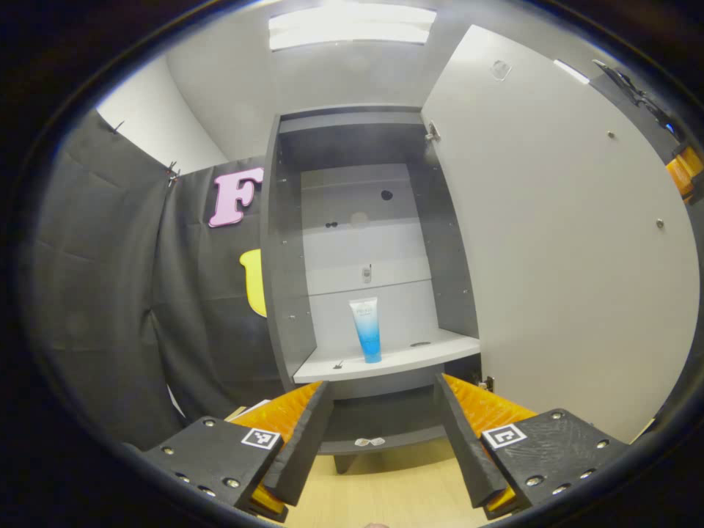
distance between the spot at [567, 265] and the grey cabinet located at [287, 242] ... 20.4 inches
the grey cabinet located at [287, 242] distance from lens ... 20.5 inches
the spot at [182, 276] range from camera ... 35.4 inches
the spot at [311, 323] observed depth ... 25.1 inches
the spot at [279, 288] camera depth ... 16.4 inches
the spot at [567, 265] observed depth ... 6.8 inches
